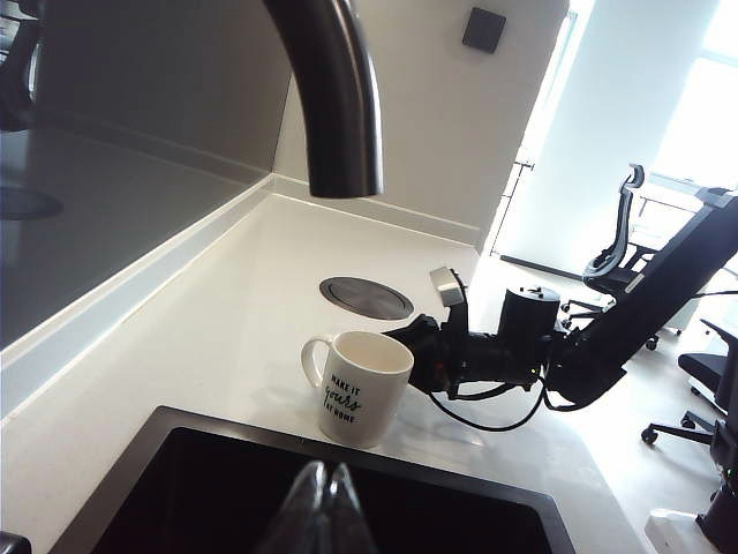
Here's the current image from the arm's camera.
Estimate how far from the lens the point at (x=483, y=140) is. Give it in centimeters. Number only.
135.9
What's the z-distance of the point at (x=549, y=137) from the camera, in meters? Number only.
4.078
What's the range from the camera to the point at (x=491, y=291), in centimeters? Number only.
111.4
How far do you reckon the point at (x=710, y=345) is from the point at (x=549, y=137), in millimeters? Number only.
1883
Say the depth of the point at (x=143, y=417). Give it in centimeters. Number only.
48.6
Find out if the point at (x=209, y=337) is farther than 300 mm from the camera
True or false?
true
